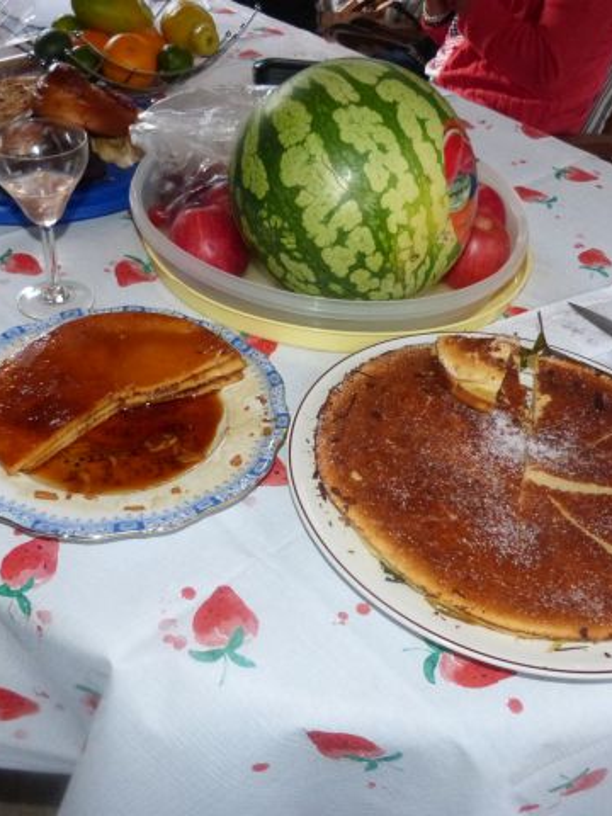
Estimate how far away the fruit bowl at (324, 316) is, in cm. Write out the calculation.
Edge pixels: (146, 254), (530, 259)
Real size ≈ 37.1 cm
Size in the image = sqrt((530 - 146)^2 + (259 - 254)^2) = 384 px
Focal length ≈ 790 px
Distance from the camera = focal length * real size / size in the image = 790 * 37.1 / 384 = 76.3 cm
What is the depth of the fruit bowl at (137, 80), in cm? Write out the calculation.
Edge pixels: (29, 54), (248, 30)
Real size ≈ 28.6 cm
Size in the image = sqrt((248 - 29)^2 + (54 - 30)^2) = 220 px
Distance from the camera = focal length * real size / size in the image = 790 * 28.6 / 220 = 102.7 cm
